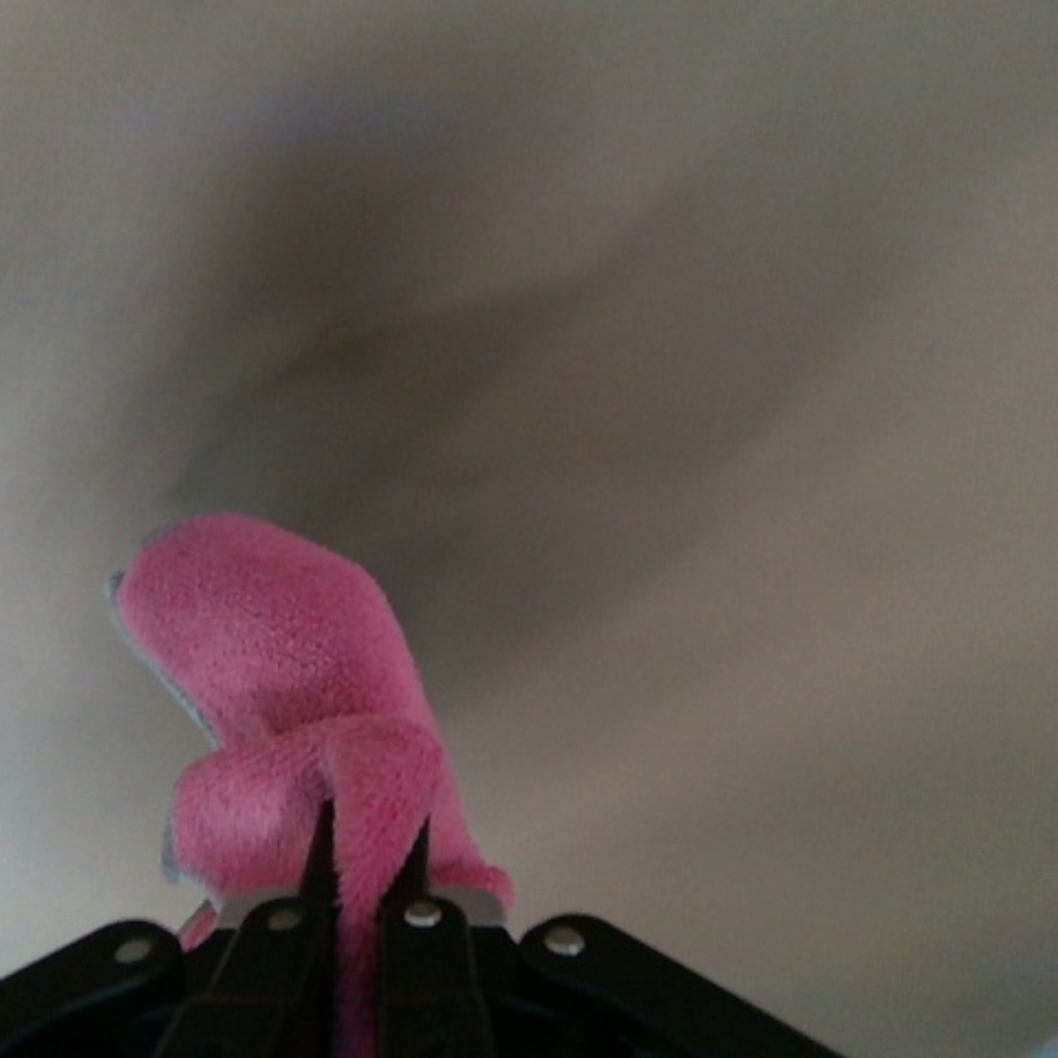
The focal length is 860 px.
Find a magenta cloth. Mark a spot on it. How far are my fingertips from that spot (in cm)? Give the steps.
Where the fingertips would meet: pixel (376, 843), depth ≈ 16.4 cm
Magenta cloth: pixel (274, 638), depth ≈ 17.2 cm
Forward = object depth − fingertip depth = 17.2 − 16.4 = 0.8 cm
Right of the fingertips ≈ -2.1 cm
Down from the fingertips ≈ -3.8 cm
Total distance = √(forward² + right² + down²) = √(0.8² + (-2.1)² + (-3.8)²) = 4.4 cm
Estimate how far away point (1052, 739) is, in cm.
34.7
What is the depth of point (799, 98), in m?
0.192
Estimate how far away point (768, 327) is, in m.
0.231
